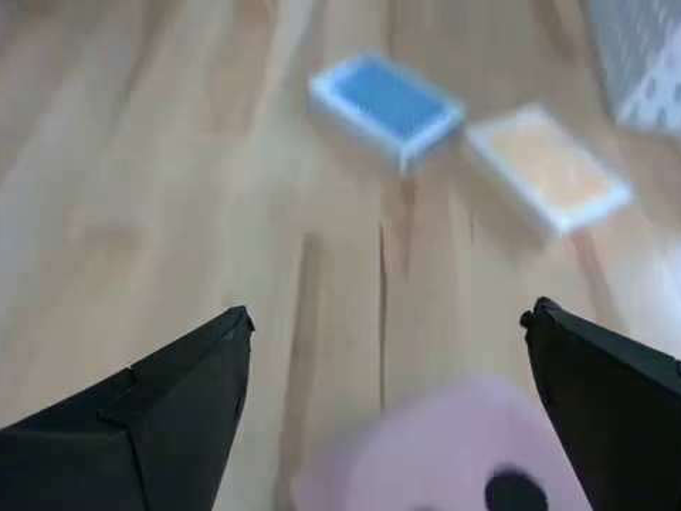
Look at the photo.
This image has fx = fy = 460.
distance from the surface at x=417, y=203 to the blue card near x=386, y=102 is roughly 8cm
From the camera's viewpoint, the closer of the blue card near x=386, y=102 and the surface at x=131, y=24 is the blue card near x=386, y=102.
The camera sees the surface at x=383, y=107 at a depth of 31cm.
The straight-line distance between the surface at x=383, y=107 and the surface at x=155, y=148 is 15cm.
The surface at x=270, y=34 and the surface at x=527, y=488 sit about 36cm from each other.
